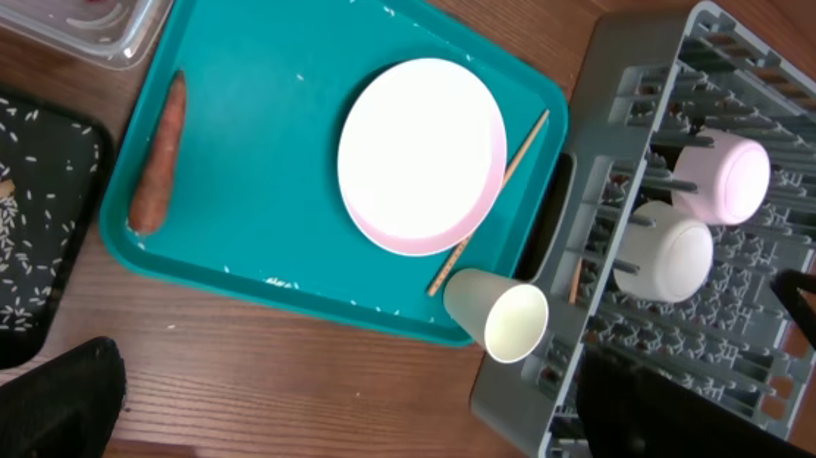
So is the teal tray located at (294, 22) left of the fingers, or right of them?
left
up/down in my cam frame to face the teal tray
up
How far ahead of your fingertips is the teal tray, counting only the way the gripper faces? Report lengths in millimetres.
351
